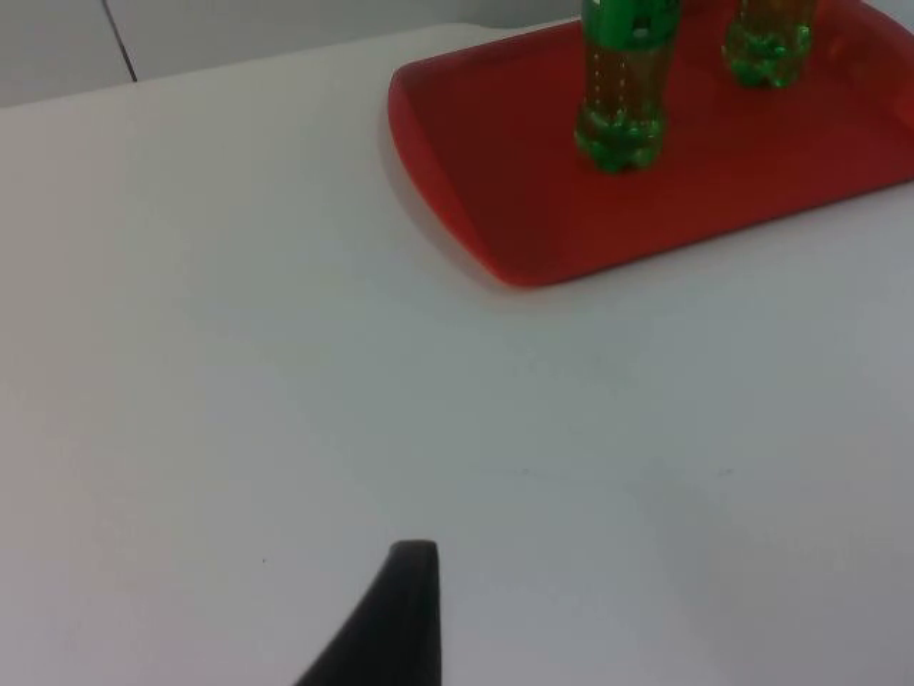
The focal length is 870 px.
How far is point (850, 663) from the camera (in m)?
0.391
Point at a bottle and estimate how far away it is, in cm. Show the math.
Pixel: (630, 35)
Opposite edges: (586, 82), (664, 87)
Apparent size = sqrt((664 - 586)^2 + (87 - 82)^2) = 78 px
Actual size: about 5.0 cm
Distance from the camera = focal length * actual size / apparent size = 870 * 5.0 / 78 = 55.8 cm
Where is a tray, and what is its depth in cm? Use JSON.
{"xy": [480, 115], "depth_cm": 65.3}
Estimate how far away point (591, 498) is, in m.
0.449
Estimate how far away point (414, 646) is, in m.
0.086
